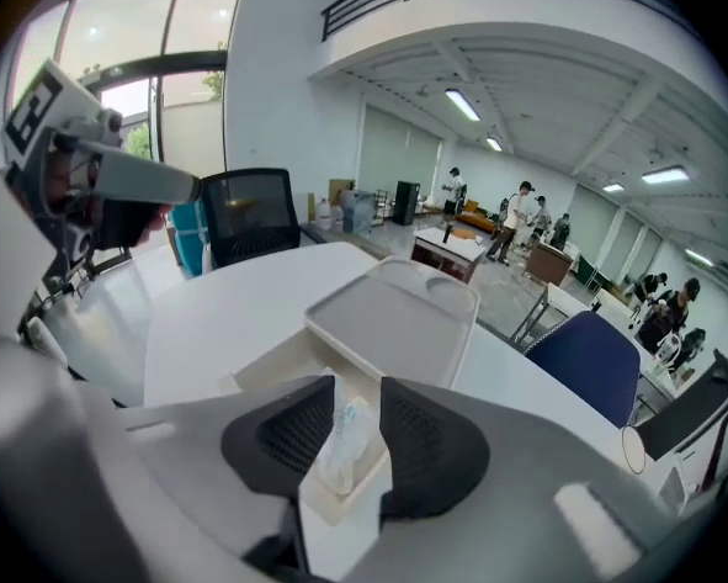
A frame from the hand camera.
Seen from the camera, pixel [366, 226] lies at a depth of 3.46 m.
From the lens, pixel [382, 237] is about 3.56 m away.
In the real scene, pixel [366, 226] and pixel [382, 237] are separated by 0.38 m, point to point.
Taking depth into account, pixel [254, 130] and pixel [498, 277] are 4.33 m apart.
Looking at pixel [516, 258] and pixel [239, 289], what sits nearer the lens is pixel [239, 289].
Seen from the camera, pixel [375, 221] lies further off than pixel [254, 130] by about 2.17 m.
